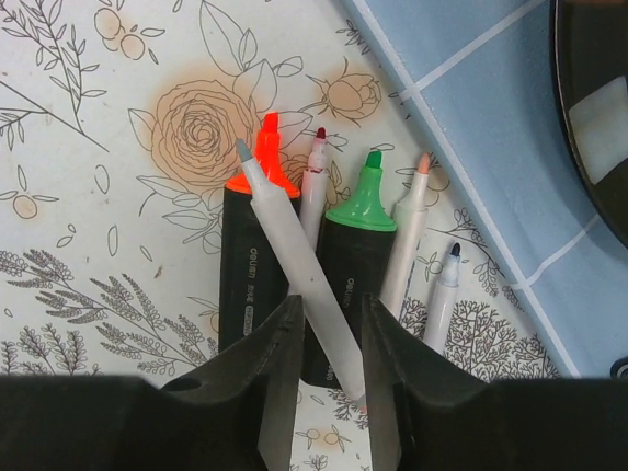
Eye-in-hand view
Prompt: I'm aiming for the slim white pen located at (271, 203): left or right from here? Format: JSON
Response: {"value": "left"}

